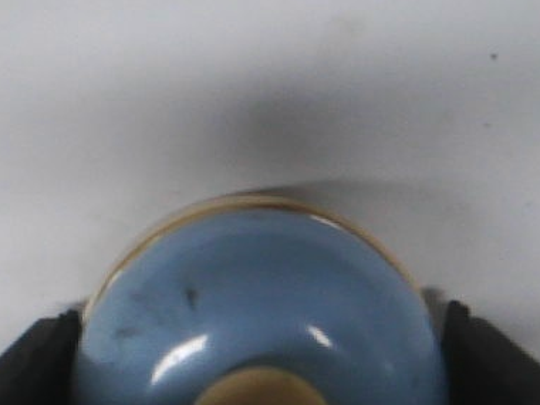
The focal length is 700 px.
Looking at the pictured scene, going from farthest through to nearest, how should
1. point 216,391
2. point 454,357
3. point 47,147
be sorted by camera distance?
point 47,147, point 454,357, point 216,391

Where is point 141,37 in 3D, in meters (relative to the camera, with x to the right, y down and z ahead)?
(-0.025, -0.032, 0.136)

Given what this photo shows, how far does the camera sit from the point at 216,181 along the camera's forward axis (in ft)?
0.45

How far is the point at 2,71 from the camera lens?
134mm

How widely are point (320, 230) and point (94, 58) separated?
0.06 metres

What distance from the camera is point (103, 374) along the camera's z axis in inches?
3.86

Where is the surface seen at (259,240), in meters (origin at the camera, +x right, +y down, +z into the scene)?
(-0.002, 0.006, 0.101)

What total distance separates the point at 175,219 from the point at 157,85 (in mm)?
31

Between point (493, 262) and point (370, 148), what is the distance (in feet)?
0.11

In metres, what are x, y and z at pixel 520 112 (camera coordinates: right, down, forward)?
(0.050, -0.018, 0.139)

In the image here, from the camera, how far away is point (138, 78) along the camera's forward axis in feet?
0.45

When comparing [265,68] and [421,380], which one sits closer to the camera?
[421,380]

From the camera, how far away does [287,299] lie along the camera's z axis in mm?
96

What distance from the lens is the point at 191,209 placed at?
125 millimetres

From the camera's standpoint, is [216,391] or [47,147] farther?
[47,147]

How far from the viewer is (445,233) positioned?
0.14 meters

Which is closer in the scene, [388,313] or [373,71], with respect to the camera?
[388,313]

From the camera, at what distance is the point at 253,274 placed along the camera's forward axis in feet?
0.32

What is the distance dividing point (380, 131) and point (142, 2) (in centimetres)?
5.3

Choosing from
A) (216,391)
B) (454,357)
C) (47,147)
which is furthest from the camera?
(47,147)

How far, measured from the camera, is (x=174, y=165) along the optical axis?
0.445ft

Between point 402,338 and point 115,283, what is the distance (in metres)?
0.04

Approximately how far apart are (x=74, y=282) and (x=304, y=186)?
0.05 m
